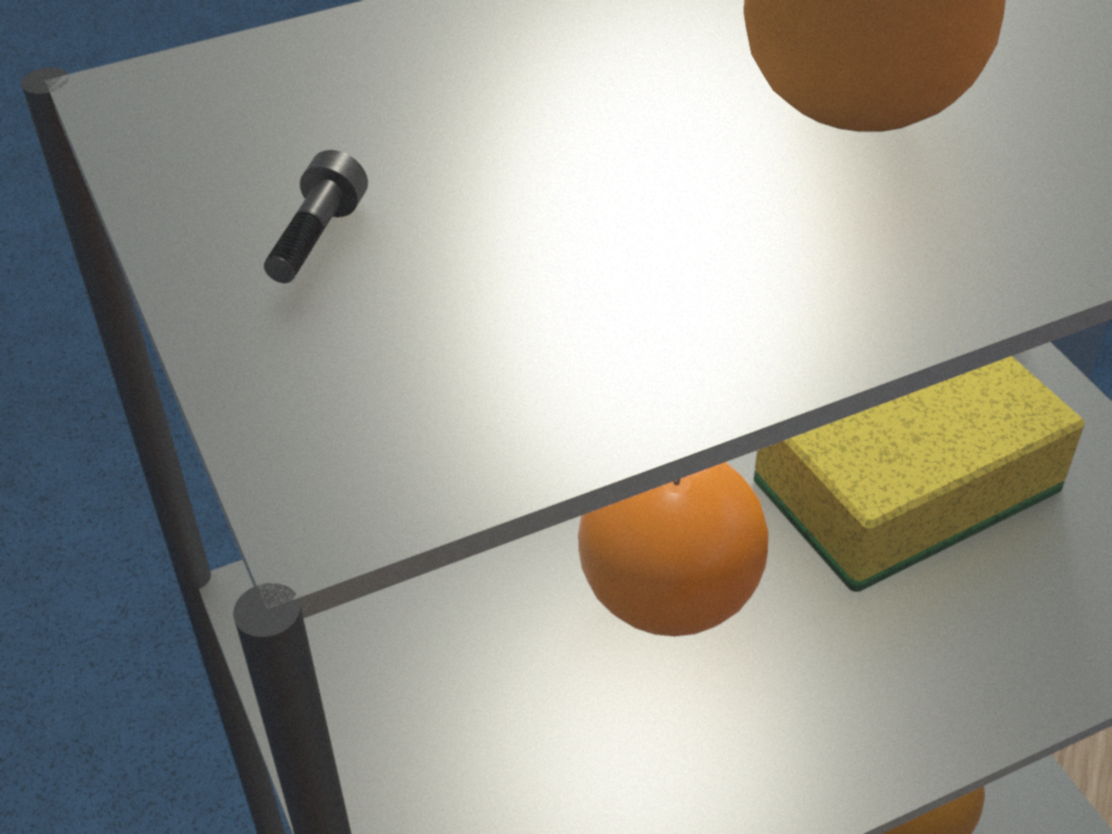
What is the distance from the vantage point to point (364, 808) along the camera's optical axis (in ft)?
1.667

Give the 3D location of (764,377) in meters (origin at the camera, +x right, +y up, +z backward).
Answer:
(0.046, 0.009, -0.333)

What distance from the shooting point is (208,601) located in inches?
22.42

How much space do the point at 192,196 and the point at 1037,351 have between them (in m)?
0.411

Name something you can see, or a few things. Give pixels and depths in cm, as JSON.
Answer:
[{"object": "bolt", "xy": [324, 200], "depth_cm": 36.1}]

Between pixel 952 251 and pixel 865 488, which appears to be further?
pixel 865 488

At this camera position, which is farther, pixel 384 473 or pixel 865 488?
pixel 865 488

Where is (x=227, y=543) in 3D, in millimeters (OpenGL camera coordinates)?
(-505, -194, -2319)

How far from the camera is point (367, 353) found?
34.0 centimetres

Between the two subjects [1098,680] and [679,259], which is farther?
[1098,680]

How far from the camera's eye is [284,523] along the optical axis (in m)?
0.306

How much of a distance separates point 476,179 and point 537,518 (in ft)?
0.367

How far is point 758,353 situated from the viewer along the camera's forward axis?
13.31 inches

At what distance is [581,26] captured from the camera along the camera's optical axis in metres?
0.434

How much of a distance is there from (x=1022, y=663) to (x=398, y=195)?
303mm

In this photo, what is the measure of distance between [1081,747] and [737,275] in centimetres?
79.4

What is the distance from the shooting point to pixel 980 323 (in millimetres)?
344

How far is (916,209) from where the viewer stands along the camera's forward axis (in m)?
0.373
